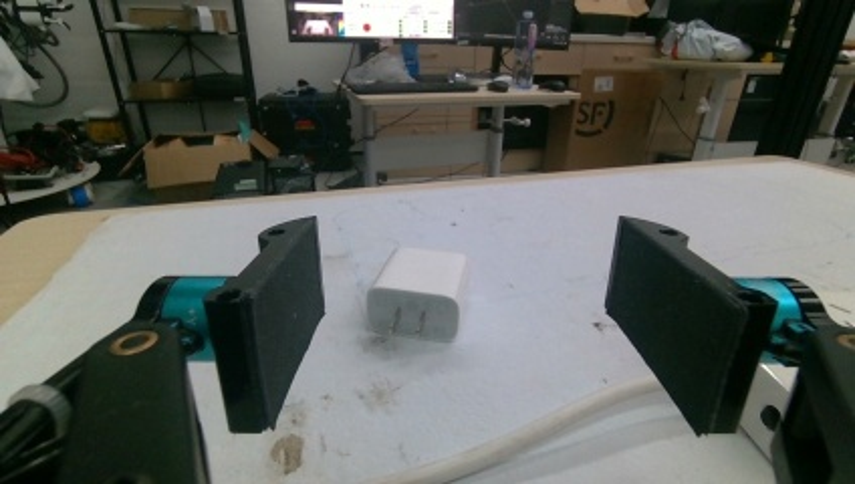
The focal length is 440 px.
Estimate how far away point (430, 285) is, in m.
0.220
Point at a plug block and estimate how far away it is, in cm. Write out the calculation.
Pixel: (418, 293)
Endpoints: (370, 288), (458, 298)
Span in pixels = √((458 - 370)² + (298 - 288)²) = 89 px
Actual span ≈ 4.4 cm
Depth = focal length × actual span / span in pixels = 440 × 4.4 / 89 = 21.8 cm
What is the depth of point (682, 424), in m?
0.179
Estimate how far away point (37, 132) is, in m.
2.437
